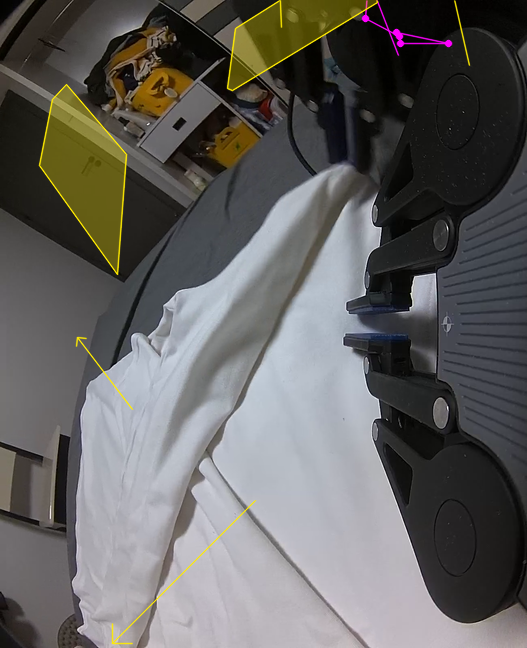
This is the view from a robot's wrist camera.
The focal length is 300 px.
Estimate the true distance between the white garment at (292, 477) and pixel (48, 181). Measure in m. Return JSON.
{"result_m": 2.506}
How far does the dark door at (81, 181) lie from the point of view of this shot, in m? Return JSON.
{"result_m": 1.653}
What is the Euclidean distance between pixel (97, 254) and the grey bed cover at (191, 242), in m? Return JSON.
{"result_m": 2.226}
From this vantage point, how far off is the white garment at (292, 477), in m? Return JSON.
{"result_m": 0.141}
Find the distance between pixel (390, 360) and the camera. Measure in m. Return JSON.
{"result_m": 0.100}
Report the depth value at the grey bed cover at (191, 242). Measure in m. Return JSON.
{"result_m": 0.413}
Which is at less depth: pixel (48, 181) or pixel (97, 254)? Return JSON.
{"result": "pixel (48, 181)"}
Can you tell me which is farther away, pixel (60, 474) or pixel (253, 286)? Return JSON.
{"result": "pixel (60, 474)"}
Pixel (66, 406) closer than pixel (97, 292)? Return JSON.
{"result": true}
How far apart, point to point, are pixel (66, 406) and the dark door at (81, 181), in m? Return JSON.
{"result_m": 1.548}
